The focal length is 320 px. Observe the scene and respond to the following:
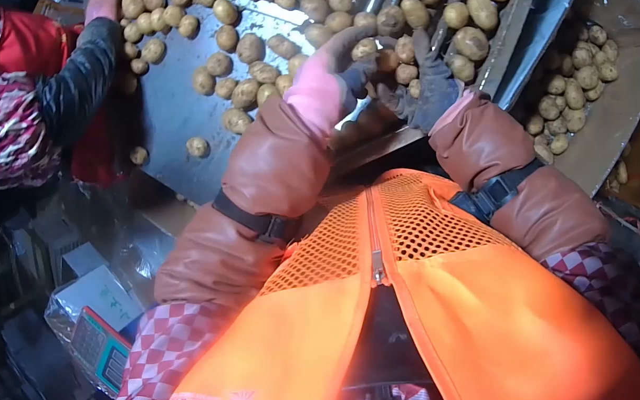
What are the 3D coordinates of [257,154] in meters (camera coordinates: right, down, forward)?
(-0.061, -0.043, 0.308)

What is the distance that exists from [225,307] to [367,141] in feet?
1.07

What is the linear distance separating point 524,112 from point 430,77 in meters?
0.36

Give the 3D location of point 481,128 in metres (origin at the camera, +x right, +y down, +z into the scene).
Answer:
(0.181, -0.077, 0.323)

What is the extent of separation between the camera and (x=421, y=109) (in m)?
0.38

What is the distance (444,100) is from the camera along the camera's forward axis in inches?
14.00

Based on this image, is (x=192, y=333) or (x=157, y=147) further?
(x=157, y=147)

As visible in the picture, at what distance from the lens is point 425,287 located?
195mm

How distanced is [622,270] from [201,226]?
0.40 m

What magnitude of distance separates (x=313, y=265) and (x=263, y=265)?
0.08 m

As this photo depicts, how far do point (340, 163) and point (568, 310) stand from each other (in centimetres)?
41.0

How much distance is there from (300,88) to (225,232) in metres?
0.17

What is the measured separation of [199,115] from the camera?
595 millimetres

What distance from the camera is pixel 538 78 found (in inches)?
20.65

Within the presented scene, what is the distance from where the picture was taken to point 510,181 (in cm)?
31.4

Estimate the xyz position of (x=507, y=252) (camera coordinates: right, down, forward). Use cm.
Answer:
(13.7, 4.3, 20.7)

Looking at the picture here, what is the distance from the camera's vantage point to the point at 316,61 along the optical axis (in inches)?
12.85

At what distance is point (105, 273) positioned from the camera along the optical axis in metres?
1.00

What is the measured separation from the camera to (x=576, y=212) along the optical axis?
25.0cm
